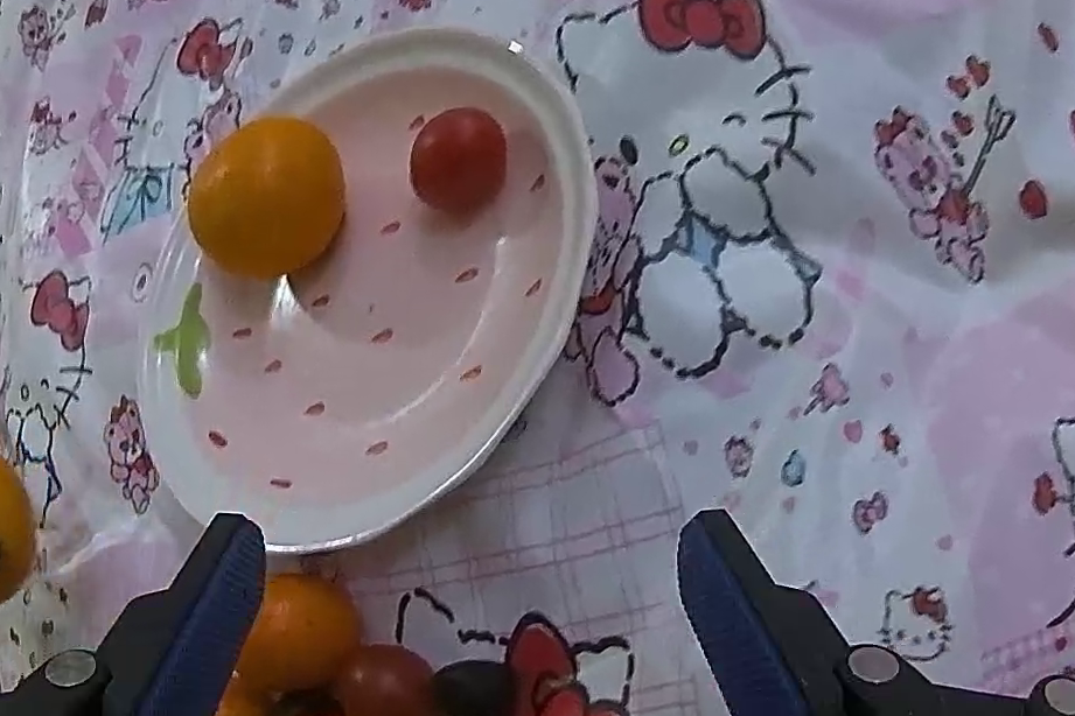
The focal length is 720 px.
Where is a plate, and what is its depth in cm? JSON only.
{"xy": [334, 397], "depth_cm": 25.3}
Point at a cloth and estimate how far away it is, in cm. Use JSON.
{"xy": [996, 49], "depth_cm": 15.9}
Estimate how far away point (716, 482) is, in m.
0.173
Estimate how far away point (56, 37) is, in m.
0.428
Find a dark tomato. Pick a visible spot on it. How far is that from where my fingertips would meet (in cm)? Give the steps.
Where the fingertips would meet: pixel (477, 538), depth ≈ 12.9 cm
Dark tomato: pixel (456, 160), depth ≈ 23.0 cm
Forward = object depth - fingertip depth = 23.0 - 12.9 = 10.1 cm
Right of the fingertips ≈ -0.6 cm
Down from the fingertips ≈ -9.5 cm
Distance = sqrt(forward^2 + right^2 + down^2) = sqrt(10.1^2 + (-0.6)^2 + (-9.5)^2) = 13.9 cm
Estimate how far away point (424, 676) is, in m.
0.190
